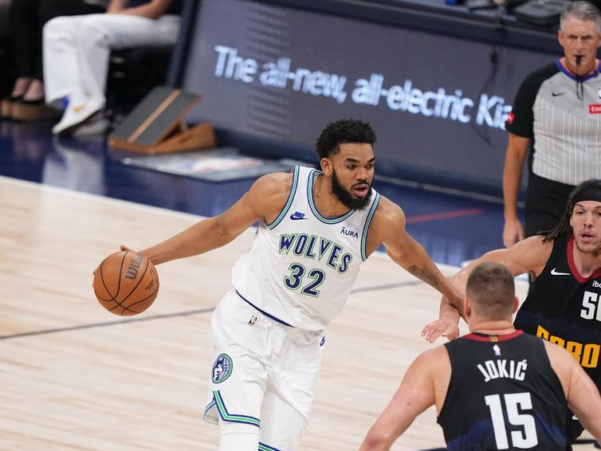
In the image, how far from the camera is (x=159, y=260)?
11611mm

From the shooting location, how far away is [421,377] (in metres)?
8.60

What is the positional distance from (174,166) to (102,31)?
2103 millimetres

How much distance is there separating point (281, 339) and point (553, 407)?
8.66 ft

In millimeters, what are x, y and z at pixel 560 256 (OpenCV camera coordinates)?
(1133, 134, 11232)

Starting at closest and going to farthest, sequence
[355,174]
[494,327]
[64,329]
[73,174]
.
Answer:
[494,327] < [355,174] < [64,329] < [73,174]

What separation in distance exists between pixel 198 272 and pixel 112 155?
7409mm

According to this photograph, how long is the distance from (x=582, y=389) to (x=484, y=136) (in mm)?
15986

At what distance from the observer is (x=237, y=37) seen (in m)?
27.0

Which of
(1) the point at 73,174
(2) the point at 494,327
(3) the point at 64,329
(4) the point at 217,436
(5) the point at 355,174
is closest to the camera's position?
(2) the point at 494,327

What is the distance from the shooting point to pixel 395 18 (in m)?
25.1

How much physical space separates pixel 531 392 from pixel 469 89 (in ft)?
53.2

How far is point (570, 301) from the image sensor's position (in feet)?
36.5

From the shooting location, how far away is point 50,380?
14550 millimetres

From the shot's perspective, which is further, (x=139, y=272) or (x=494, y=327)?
(x=139, y=272)

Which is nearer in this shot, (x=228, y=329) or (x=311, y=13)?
(x=228, y=329)

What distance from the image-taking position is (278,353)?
36.1 feet

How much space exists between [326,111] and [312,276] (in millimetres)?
15133

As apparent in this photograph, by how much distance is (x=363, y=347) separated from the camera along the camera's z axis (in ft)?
54.2

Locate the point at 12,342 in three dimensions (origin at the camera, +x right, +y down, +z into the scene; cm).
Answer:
(-175, 71, 1568)

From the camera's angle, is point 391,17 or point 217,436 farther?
point 391,17

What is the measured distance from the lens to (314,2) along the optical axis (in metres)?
25.9

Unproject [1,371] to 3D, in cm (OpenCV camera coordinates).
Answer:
(-170, 83, 1466)
